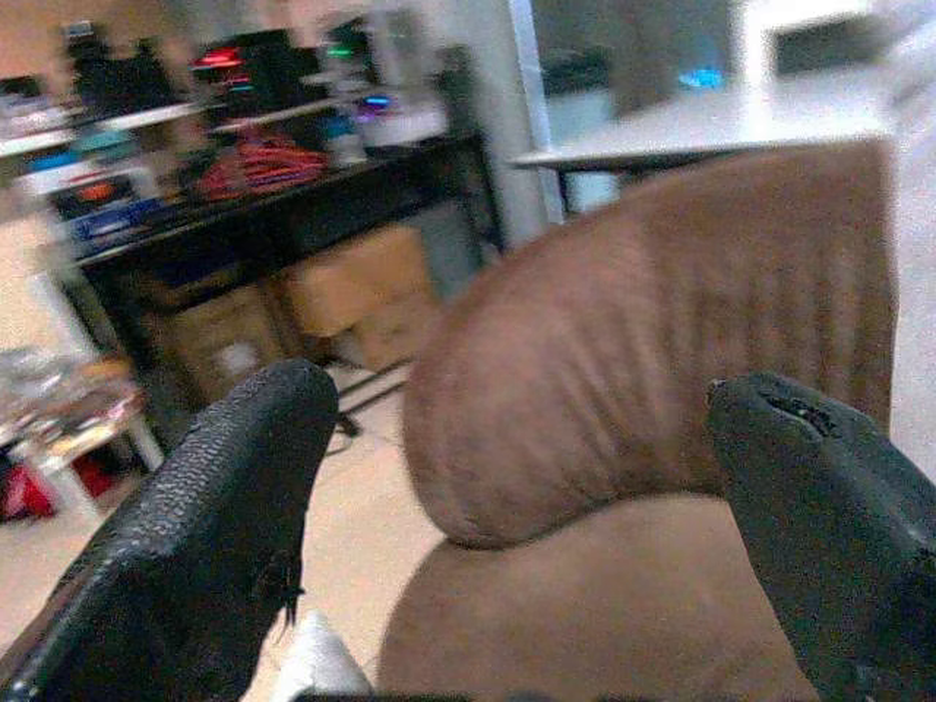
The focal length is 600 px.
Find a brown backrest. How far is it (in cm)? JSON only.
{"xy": [557, 391], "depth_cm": 67.7}
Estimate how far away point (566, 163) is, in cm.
99.4
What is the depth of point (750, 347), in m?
0.624
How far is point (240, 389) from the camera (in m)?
0.082
